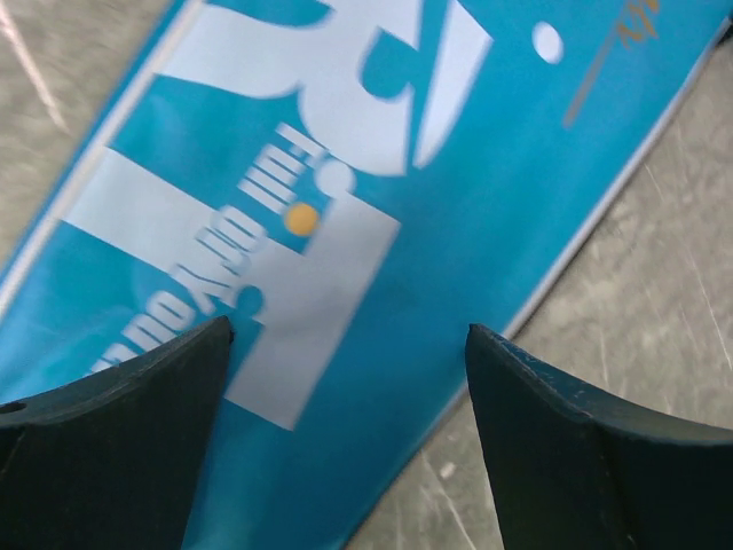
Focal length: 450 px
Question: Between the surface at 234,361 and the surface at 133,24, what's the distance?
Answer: I'd say 130 mm.

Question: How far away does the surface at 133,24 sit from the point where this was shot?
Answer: Looks like 165 mm.

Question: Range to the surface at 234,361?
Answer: About 160 mm.

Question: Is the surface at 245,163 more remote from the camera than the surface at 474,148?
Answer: no

